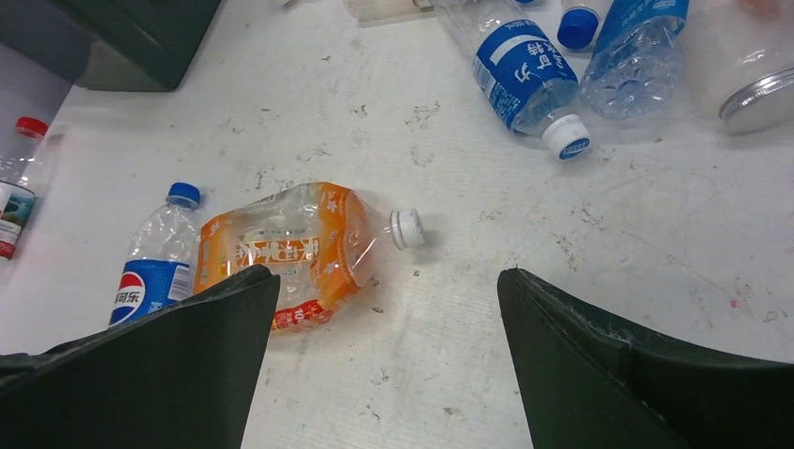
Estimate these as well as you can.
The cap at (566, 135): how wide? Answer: 28 millimeters
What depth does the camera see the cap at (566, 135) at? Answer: 297 millimeters
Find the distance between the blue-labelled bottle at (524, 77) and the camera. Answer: 309 millimeters
